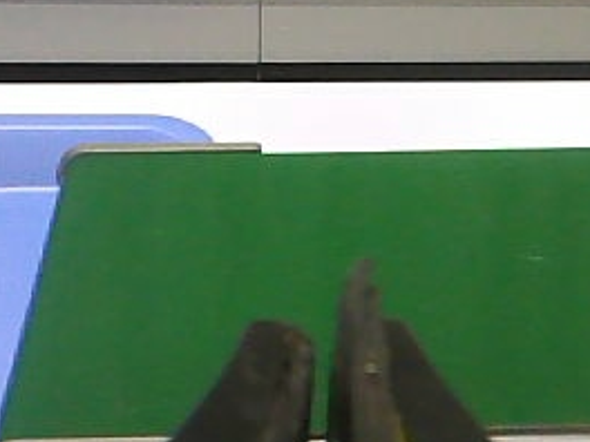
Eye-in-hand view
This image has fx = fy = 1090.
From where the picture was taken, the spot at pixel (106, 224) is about 40.0 cm away.
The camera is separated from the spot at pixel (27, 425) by 32.4 cm.
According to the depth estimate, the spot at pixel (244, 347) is 11.0 cm from the camera.
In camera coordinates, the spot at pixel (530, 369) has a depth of 34.0 cm.
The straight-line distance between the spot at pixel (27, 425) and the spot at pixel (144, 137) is 22.2 cm.
